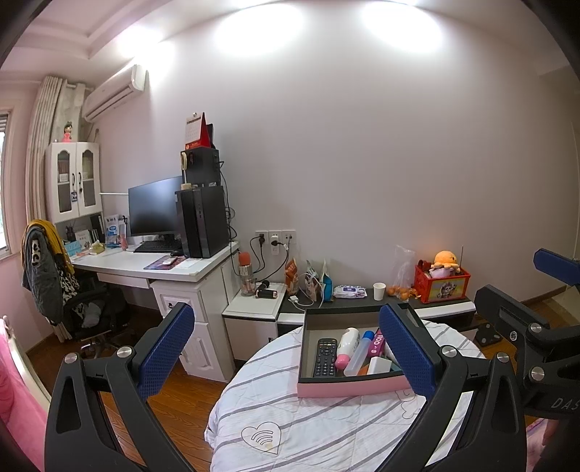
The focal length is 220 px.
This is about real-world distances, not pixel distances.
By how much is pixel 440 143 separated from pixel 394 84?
0.457 m

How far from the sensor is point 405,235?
1198 mm

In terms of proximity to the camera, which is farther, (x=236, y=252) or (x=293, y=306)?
(x=236, y=252)

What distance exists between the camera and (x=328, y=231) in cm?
129.7

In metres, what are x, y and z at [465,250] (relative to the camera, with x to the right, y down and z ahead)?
(1.192, 0.072, 1.112)

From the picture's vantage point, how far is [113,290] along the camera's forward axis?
1323 mm

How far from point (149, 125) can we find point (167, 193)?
0.673 meters

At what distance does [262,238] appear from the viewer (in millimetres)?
1376

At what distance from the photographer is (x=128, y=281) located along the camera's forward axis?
1003mm

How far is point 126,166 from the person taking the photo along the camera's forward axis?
1.466 metres

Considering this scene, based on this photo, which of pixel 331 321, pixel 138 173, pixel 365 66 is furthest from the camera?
pixel 138 173

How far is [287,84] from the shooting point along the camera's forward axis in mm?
1131

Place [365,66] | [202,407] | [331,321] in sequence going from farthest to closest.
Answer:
[365,66] → [202,407] → [331,321]

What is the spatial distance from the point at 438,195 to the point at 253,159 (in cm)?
115.1

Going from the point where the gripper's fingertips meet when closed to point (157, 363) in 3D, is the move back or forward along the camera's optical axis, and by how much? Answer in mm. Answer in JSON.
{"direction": "back", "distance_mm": 63}

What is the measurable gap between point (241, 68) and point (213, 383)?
1995 mm

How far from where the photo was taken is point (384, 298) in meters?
1.181

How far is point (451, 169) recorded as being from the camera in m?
1.040

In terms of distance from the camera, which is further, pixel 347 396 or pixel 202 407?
pixel 202 407

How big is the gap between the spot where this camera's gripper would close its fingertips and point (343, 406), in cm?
32.6

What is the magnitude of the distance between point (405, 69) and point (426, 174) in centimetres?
71.4

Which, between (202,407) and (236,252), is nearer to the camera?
(202,407)

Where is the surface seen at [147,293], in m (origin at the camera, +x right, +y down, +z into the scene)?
(-1.267, 0.502, 1.753)

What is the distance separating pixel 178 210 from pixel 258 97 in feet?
2.720

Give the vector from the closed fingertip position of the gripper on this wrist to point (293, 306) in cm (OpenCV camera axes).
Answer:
(4.9, 34.3, 108.1)

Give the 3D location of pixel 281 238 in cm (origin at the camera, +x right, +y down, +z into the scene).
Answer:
(-2.0, -0.6, 136.2)

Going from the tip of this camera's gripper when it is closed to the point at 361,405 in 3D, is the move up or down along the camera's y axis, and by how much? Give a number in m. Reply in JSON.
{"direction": "down", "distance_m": 0.258}
